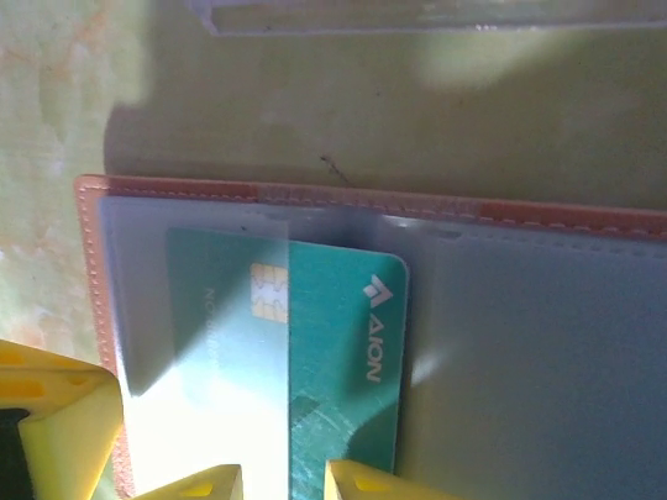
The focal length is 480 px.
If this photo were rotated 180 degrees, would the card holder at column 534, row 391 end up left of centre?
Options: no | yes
yes

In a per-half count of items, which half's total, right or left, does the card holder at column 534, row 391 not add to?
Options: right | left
left

